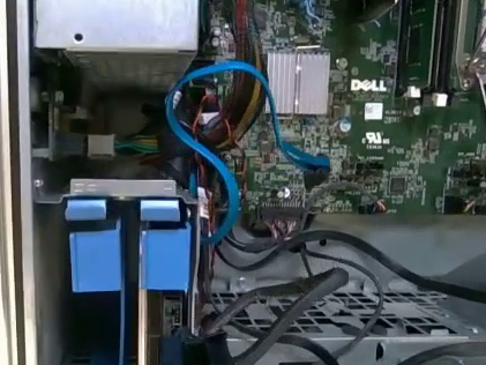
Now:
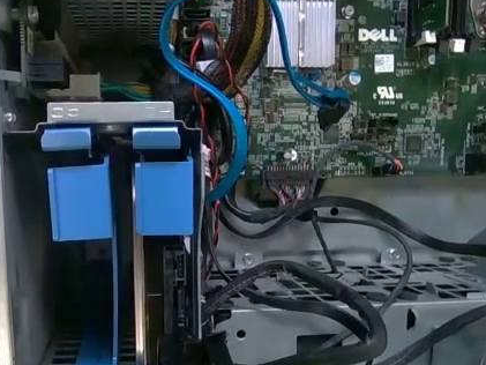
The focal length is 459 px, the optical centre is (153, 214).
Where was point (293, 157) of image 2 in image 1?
[286, 195]
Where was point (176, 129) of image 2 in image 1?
[176, 204]
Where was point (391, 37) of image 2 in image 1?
[381, 87]
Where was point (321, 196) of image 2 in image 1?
[310, 231]
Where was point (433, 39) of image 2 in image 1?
[417, 94]
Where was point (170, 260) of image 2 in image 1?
[169, 308]
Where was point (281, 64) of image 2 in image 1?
[278, 111]
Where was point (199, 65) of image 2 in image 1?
[202, 119]
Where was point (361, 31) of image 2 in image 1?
[354, 82]
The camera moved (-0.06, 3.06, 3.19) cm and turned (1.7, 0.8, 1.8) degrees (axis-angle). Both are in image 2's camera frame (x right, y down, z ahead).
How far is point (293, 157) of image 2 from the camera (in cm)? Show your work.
Same point in image 1: (286, 195)
Lens distortion: small
With the camera's turn undone = (286, 195) rotated by (-1.7, -0.8, -1.8) degrees = (279, 205)
Disparity in y = 205 - 157 = 48 px
Pixels from centre = 205 - 214 = -9 px
Depth = (focal length × move down - pixels from centre × move ahead) / disparity = (459 × 3.06 - (-9) × 3.19) / 48 = (1404.54 - (-28.71)) / 48 = 1433.25 / 48 = 29.9 cm
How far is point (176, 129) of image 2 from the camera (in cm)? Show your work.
Same point in image 1: (176, 204)
Lens distortion: small
With the camera's turn undone = (176, 204) rotated by (-1.7, -0.8, -1.8) degrees = (169, 217)
Disparity in y = 217 - 129 = 88 px
Pixels from centre = 217 - 214 = 3 px
Depth = (focal length × move down - pixels from centre × move ahead) / disparity = (459 × 3.06 - 3 × 3.19) / 88 = (1404.54 - 9.57) / 88 = 1394.97 / 88 = 15.9 cm
